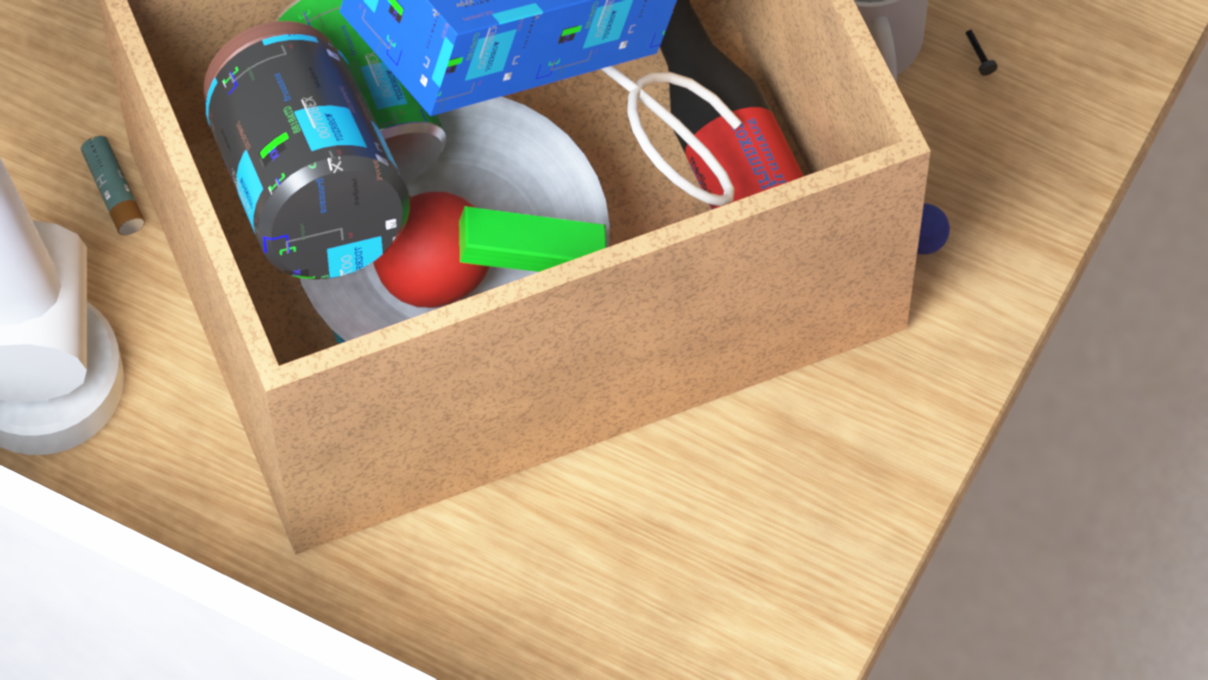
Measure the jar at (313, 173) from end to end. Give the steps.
True size ≈ 15.8 cm
Edges: (246, 30), (358, 269)
Size in pixels = √((358 − 246)² + (269 − 30)²) = 264 px
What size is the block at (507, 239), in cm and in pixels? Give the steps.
True size ≈ 8.1 cm
Edges: (459, 233), (596, 251)
Size in pixels = √((596 − 459)² + (251 − 233)²) = 138 px
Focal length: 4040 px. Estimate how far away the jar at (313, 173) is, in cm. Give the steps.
Depth = focal length × true size / size in pixels = 4040 × 15.8 / 264 = 241.8 cm
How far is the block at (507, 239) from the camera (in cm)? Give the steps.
Depth = focal length × true size / size in pixels = 4040 × 8.1 / 138 = 237.1 cm
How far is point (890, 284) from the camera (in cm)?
241.5
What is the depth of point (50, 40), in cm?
258.0
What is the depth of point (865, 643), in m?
2.387
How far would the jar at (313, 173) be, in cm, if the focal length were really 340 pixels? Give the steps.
Depth = focal length × true size / size in pixels = 340 × 15.8 / 264 = 20.3 cm
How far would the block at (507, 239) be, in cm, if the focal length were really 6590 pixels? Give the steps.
Depth = focal length × true size / size in pixels = 6590 × 8.1 / 138 = 386.8 cm
